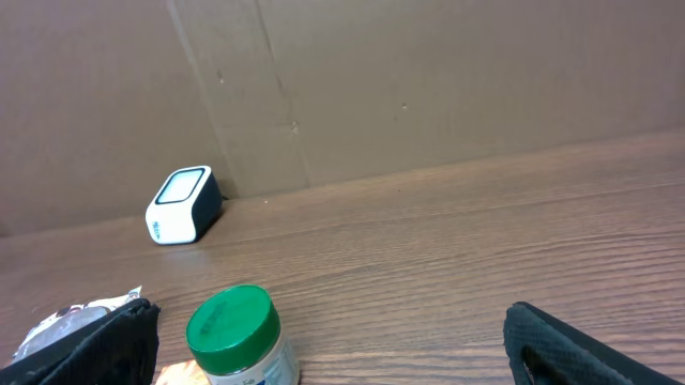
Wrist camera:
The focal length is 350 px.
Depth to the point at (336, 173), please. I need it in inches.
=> 25.4 in
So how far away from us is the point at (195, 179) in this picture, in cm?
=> 59.3 cm
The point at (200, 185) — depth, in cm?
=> 57.5 cm
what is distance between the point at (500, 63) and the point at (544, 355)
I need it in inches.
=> 21.7 in
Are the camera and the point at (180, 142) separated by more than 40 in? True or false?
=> False
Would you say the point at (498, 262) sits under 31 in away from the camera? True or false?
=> True
